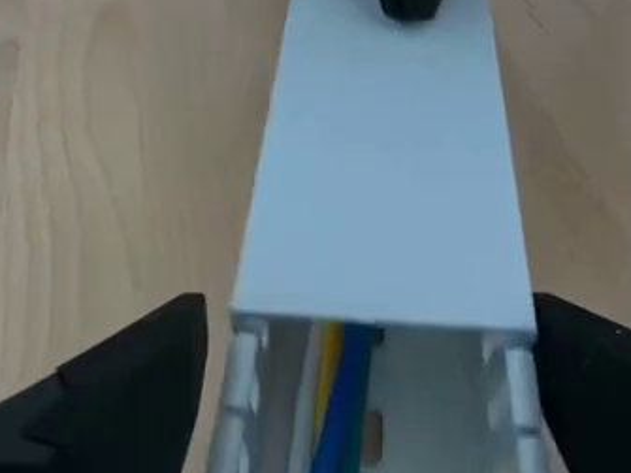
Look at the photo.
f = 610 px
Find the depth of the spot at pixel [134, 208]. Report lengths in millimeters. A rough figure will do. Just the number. 181
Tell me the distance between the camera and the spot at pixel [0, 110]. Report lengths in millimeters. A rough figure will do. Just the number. 210
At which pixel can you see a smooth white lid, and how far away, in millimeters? [390, 172], 111 mm
